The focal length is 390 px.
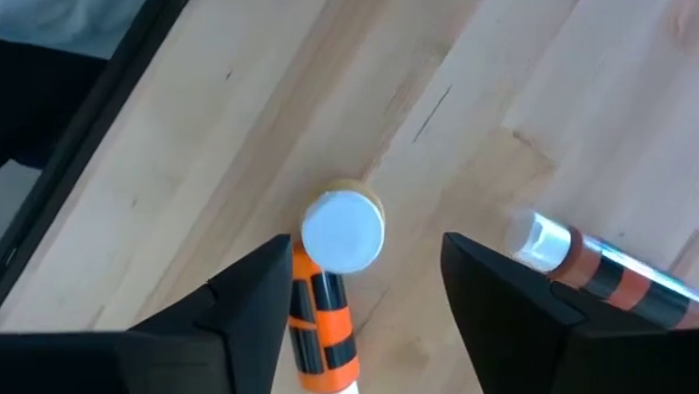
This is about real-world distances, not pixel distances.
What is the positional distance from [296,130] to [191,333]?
6.86 inches

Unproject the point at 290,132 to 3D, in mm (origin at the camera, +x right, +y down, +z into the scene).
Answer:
(-34, -37, 221)

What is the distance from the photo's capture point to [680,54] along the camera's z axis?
223 mm

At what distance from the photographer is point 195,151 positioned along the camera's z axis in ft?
0.722

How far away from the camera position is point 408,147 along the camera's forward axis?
22.3 cm

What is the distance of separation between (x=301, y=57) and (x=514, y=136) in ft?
0.427

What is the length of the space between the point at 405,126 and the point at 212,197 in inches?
4.68

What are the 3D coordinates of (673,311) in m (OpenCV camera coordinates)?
(0.164, 0.058, 0.199)

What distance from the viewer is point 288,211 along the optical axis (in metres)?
0.223

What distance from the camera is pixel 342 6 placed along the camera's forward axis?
21.7 centimetres

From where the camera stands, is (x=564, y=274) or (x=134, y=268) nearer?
(x=564, y=274)

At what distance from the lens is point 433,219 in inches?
8.88

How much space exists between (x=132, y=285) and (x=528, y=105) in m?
0.253

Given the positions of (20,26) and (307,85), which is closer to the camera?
(307,85)

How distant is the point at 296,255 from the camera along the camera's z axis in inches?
7.58

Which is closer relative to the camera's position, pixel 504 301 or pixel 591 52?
pixel 504 301

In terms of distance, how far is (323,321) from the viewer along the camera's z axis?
194 millimetres
